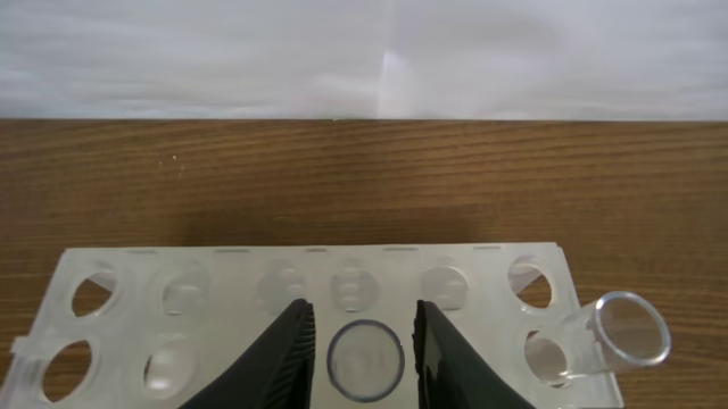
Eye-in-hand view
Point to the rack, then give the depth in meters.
(228, 297), 0.128m
